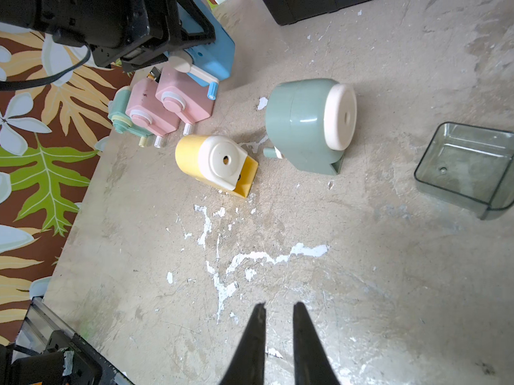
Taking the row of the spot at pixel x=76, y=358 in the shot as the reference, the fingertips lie above it.
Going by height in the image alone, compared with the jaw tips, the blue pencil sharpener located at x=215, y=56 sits higher.
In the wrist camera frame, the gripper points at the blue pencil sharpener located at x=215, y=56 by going up.
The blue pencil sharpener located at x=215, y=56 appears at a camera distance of 26.9 cm.
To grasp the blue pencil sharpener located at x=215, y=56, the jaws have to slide left.
